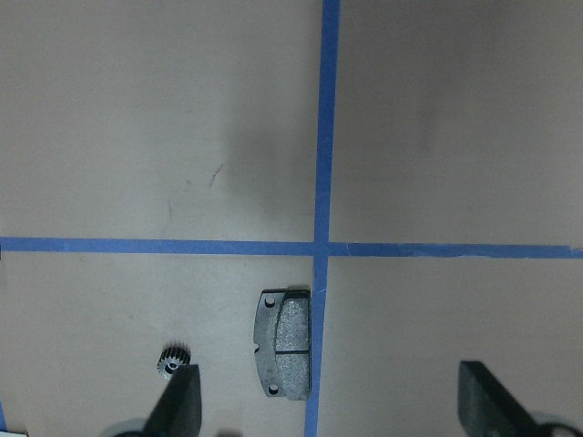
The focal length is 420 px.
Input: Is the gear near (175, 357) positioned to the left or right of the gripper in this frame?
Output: Looks like left.
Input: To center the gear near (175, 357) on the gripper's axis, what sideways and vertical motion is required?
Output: The gripper should go 9.9 centimeters to the left and 5.7 centimeters down.
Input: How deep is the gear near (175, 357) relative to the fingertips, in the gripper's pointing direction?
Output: The gear near (175, 357): 13.7 centimeters.
